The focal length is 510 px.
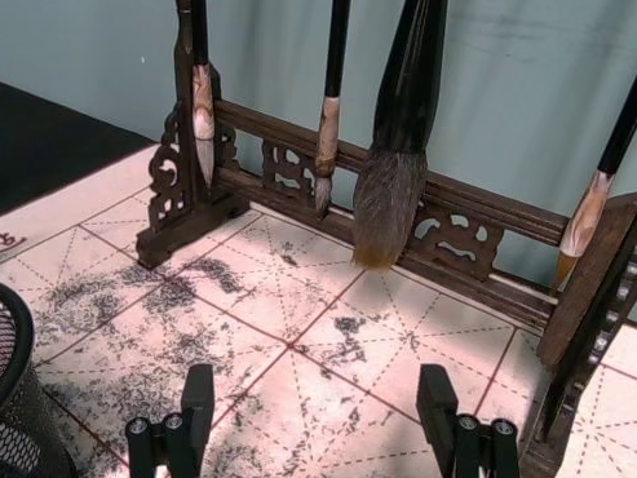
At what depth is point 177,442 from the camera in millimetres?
131

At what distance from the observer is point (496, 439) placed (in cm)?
13.4

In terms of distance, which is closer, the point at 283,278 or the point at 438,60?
the point at 438,60

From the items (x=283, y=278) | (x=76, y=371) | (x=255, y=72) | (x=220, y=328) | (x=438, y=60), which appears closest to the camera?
(x=438, y=60)

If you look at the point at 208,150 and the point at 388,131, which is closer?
the point at 388,131

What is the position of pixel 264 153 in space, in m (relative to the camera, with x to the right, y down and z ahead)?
(-0.033, -0.052, 0.306)

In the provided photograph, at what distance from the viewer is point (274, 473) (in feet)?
0.765

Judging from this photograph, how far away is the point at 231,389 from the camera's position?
268 millimetres

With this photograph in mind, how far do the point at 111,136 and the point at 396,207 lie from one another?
37.0 cm

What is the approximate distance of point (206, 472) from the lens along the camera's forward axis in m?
0.232

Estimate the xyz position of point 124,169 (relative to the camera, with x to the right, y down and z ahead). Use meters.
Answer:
(-0.173, -0.062, 0.444)

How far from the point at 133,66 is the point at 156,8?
0.070 m

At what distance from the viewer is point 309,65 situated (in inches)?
14.91

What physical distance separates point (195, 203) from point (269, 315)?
0.328 feet

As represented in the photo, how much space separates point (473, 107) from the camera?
332 mm

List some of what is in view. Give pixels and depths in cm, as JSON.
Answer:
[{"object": "holder", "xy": [13, 350], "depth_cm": 15.9}]

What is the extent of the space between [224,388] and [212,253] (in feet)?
0.381

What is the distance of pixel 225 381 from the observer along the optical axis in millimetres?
271
